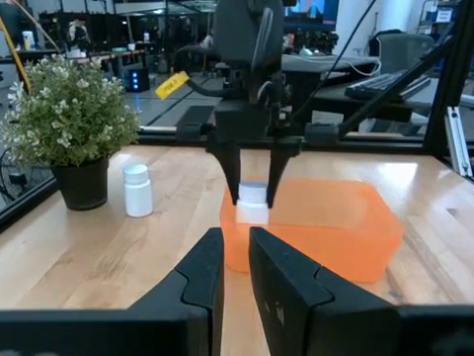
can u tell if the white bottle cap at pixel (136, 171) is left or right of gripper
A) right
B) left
B
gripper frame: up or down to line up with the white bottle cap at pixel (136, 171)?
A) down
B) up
A
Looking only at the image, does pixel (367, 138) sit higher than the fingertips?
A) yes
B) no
A
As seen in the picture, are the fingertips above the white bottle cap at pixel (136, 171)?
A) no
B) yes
A
